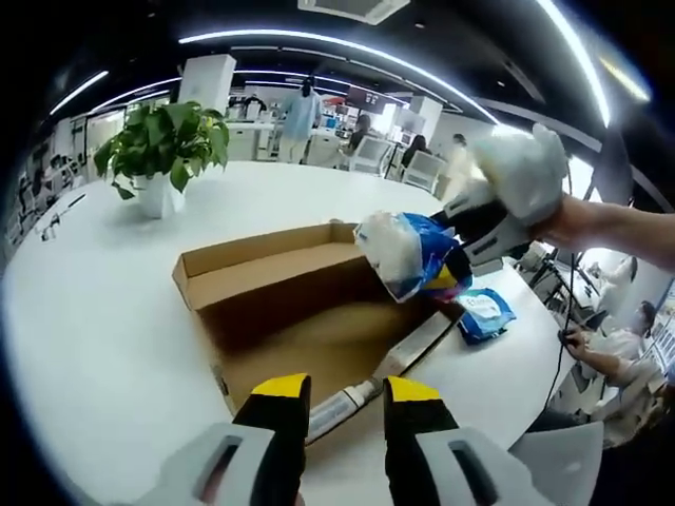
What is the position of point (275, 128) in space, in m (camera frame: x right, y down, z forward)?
(-0.911, -1.858, 2.252)

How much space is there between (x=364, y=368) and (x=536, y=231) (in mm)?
251

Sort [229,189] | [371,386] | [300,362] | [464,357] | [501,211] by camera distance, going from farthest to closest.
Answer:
[229,189] > [464,357] > [300,362] > [371,386] > [501,211]

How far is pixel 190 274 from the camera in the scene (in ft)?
0.912

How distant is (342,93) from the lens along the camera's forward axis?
4201 mm

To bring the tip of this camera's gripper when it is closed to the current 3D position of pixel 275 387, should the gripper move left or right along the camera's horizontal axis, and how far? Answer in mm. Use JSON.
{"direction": "left", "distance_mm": 29}

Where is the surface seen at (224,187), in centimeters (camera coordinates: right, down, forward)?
(-39.5, -28.0, 58.9)

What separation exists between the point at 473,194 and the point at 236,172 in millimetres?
824

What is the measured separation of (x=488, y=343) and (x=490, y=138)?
0.372m

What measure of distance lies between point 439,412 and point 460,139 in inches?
141.71

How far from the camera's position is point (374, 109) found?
2.468 m

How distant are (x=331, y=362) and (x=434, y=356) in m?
0.161

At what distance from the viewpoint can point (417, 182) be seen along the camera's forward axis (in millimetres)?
2662

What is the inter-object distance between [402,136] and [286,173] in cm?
310.4

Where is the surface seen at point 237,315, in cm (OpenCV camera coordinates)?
(-11.8, 4.4, 21.6)

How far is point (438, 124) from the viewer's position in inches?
172.68

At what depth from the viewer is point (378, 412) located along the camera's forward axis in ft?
0.747

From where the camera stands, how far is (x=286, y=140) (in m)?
2.239

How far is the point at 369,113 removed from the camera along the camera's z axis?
2.499 metres

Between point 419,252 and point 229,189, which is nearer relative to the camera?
point 419,252

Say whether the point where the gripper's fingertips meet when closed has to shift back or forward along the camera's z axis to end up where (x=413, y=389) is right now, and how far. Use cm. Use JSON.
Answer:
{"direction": "back", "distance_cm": 3.8}

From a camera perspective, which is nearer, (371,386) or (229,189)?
(371,386)

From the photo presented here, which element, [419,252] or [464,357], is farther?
[464,357]

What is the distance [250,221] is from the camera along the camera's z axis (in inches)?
18.50

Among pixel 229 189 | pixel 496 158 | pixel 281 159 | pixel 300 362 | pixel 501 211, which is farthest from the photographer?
pixel 281 159

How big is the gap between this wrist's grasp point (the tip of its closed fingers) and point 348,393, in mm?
115

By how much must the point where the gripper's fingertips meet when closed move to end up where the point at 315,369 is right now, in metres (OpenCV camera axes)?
(-0.036, 0.065, 0.128)
